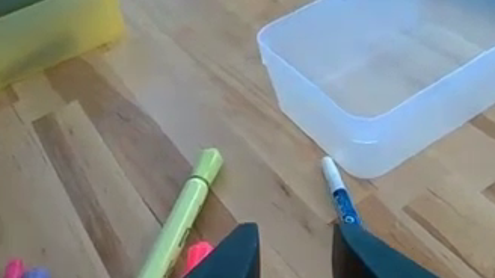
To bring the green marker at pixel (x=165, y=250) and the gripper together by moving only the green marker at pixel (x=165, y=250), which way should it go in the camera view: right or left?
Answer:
Right
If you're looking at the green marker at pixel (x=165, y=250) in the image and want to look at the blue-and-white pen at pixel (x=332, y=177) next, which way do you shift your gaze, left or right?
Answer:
Right
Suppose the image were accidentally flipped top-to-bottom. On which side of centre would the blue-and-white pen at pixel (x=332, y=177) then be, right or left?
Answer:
Right
